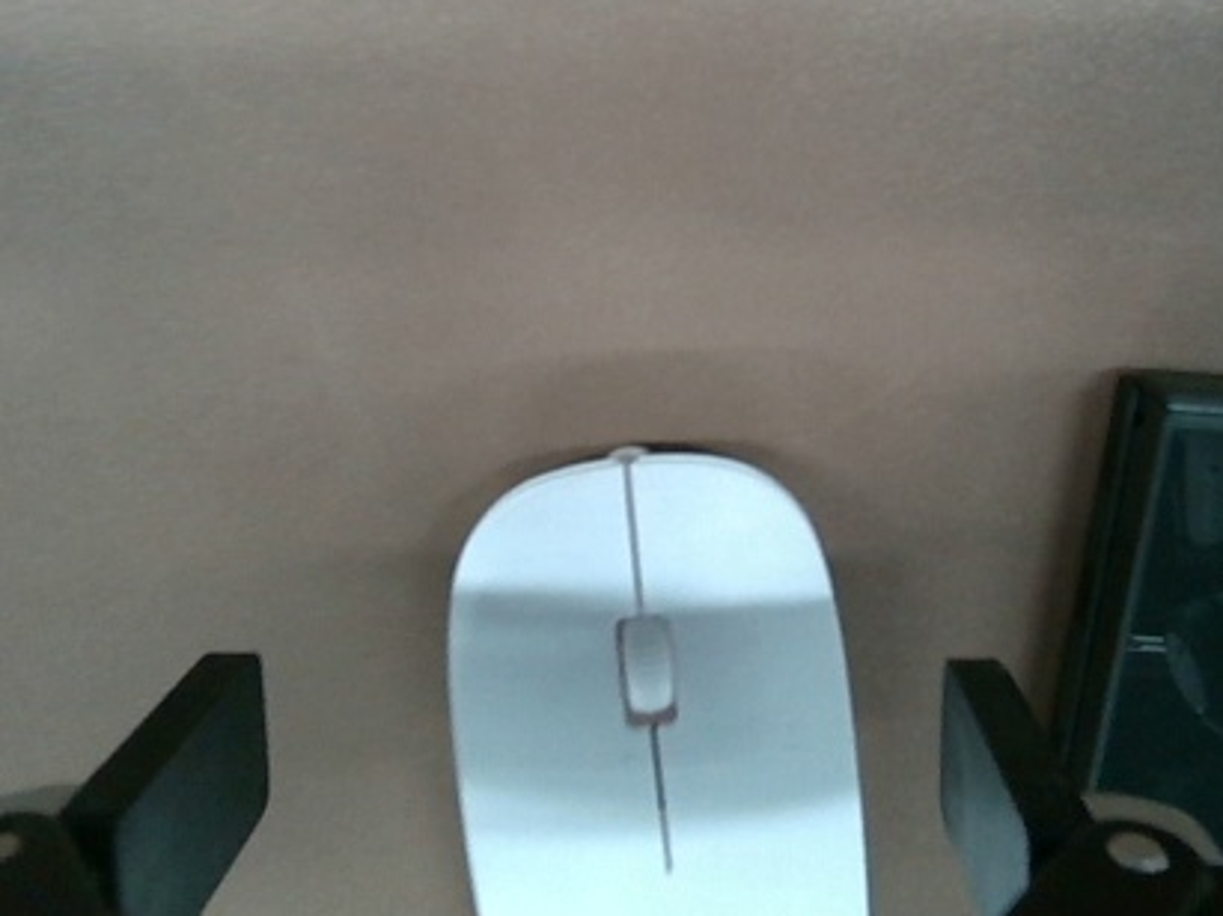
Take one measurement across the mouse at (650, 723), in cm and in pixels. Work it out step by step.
True span ≈ 5.6 cm
Edge pixels: (452, 737), (850, 709)
Span in pixels = √((850 − 452)² + (737 − 709)²) = 399 px
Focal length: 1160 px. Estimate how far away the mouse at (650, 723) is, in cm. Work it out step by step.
Depth = focal length × true span ÷ span in pixels = 1160 × 5.6 ÷ 399 = 16.3 cm
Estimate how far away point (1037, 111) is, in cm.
16.4
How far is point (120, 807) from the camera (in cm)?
11.5
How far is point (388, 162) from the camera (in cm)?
16.3
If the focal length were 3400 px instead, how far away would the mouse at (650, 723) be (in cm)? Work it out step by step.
Depth = focal length × true span ÷ span in pixels = 3400 × 5.6 ÷ 399 = 47.7 cm
